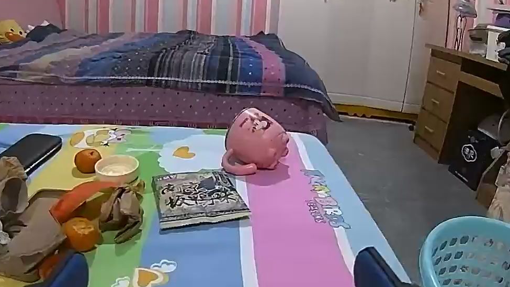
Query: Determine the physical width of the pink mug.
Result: 85 mm
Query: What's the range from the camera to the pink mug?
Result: 443 mm
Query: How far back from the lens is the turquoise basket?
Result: 322 mm
